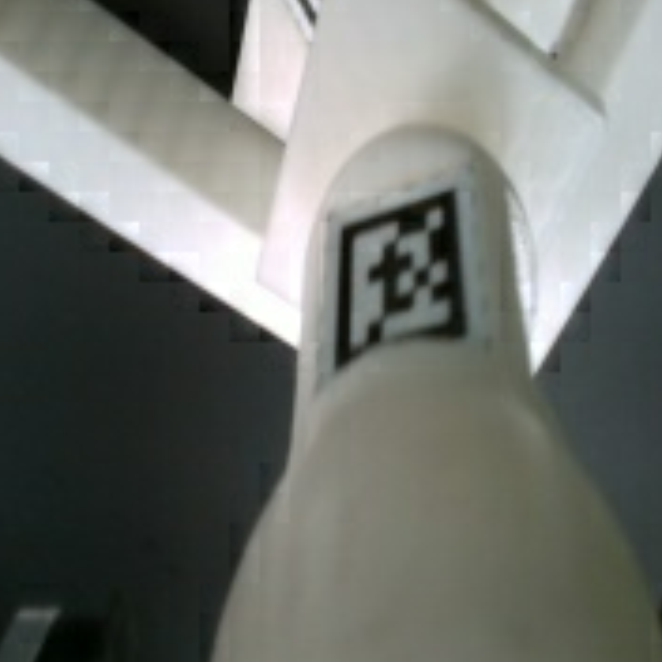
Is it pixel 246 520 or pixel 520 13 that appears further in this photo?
pixel 246 520

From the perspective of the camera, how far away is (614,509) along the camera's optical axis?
260 mm

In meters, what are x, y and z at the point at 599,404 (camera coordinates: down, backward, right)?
(0.017, -0.236, 0.109)

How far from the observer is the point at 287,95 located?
0.181m

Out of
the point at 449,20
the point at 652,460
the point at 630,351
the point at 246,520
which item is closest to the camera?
the point at 449,20

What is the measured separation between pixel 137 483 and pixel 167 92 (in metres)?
0.137

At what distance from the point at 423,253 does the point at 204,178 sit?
3.85 inches

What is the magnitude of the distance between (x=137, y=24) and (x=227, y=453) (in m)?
0.117

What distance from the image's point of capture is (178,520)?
0.292m

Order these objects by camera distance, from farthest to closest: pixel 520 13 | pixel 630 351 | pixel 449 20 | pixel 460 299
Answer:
pixel 630 351
pixel 520 13
pixel 449 20
pixel 460 299

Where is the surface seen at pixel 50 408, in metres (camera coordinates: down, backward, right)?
(0.019, -0.270, -0.124)

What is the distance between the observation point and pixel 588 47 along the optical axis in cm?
15.8

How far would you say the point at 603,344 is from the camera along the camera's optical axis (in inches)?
8.82

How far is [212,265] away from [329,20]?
0.080m

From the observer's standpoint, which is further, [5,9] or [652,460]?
[652,460]

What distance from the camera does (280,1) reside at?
0.562 feet

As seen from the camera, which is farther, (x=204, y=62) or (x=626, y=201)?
(x=204, y=62)

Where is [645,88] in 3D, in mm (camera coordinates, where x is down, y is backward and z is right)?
(-35, -148, 80)

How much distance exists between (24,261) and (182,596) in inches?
5.09

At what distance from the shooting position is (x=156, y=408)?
0.864ft

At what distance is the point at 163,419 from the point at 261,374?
0.158ft

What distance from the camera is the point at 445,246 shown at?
0.095 metres

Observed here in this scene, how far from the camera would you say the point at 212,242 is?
0.597ft
